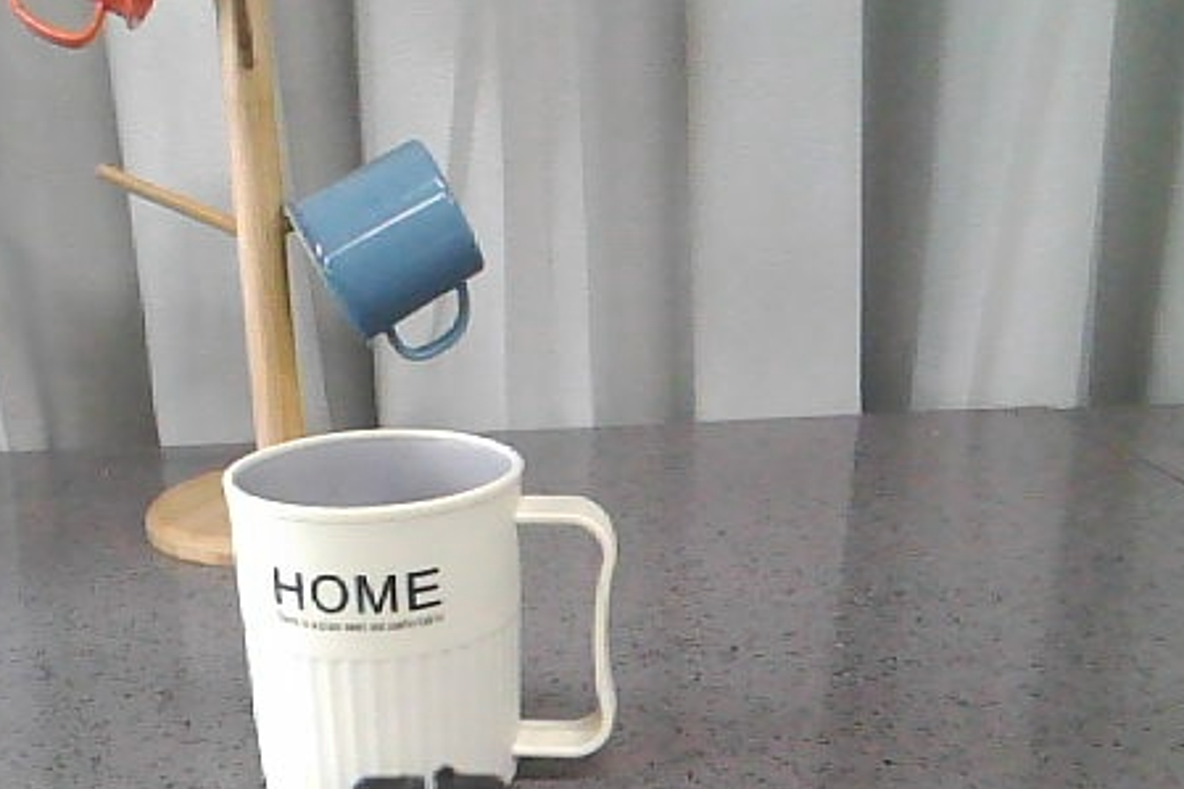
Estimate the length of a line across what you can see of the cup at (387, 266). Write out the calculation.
Physical span ≈ 6.7 cm
Edge pixels: (335, 295), (467, 223)
Span in the image = √((467 − 335)² + (295 − 223)²) = 150 px
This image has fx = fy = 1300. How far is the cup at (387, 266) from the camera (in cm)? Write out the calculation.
Distance = focal length × physical span ÷ span in the image = 1300 × 6.7 ÷ 150 = 58.1 cm
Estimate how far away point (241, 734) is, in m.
0.423
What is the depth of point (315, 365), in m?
0.756
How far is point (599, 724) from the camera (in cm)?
37.1
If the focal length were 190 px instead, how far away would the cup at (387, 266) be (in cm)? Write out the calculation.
Distance = focal length × physical span ÷ span in the image = 190 × 6.7 ÷ 150 = 8.5 cm
